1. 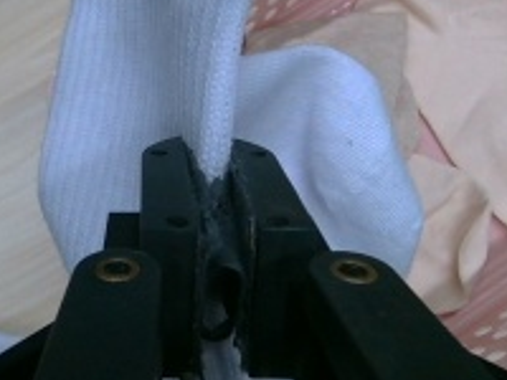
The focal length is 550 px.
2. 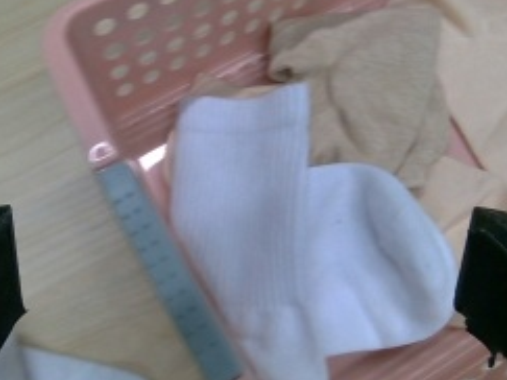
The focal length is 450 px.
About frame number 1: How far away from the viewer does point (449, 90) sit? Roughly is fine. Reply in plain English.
Along the camera's viewing axis, point (449, 90) is 33 cm out.
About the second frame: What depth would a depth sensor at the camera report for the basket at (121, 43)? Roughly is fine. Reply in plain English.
The estimated depth of the basket at (121, 43) from the camera is 19 cm.
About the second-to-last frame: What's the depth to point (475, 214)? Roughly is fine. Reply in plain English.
The distance between the lens and point (475, 214) is 31 cm.
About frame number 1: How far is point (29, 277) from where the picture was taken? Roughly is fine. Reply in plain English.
The camera is separated from point (29, 277) by 29 cm.
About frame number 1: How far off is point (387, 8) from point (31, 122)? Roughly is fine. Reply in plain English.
The vector from point (31, 122) to point (387, 8) has a length of 22 cm.
